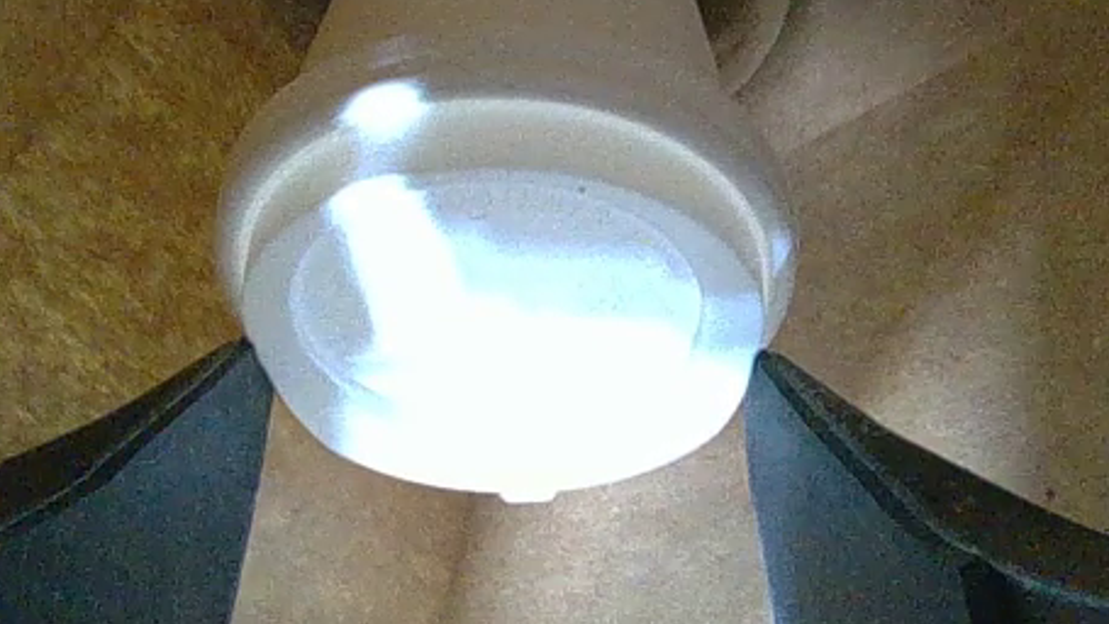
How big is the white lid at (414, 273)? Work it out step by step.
Actual span ≈ 8.0 cm
Opposite edges: (221, 239), (766, 336)
Span in pixels = √((766 − 221)² + (336 − 239)²) = 554 px
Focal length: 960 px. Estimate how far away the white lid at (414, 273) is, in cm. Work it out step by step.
Depth = focal length × actual span ÷ span in pixels = 960 × 8.0 ÷ 554 = 13.9 cm
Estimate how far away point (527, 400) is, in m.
0.15
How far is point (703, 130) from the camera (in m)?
0.13
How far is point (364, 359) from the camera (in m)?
0.14
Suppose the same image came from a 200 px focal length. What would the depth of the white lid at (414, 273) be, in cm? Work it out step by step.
Depth = focal length × actual span ÷ span in pixels = 200 × 8.0 ÷ 554 = 2.9 cm
